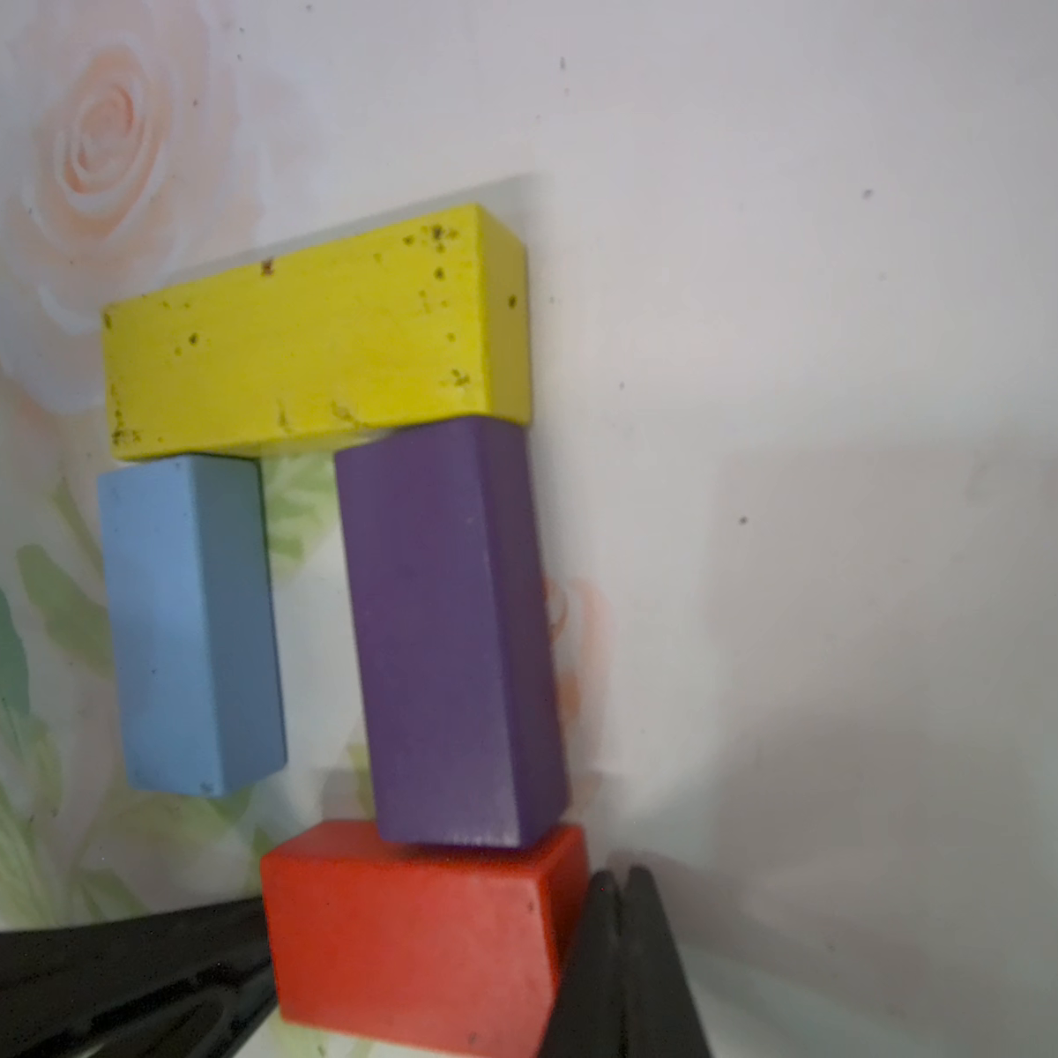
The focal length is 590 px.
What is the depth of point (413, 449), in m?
0.092
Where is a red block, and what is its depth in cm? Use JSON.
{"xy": [419, 942], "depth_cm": 9.6}
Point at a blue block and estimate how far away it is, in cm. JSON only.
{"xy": [178, 509], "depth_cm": 11.3}
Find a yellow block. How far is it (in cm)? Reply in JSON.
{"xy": [372, 332], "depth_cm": 9.4}
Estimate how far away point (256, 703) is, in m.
0.120
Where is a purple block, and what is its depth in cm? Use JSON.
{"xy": [436, 490], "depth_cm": 9.1}
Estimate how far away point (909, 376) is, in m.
0.080
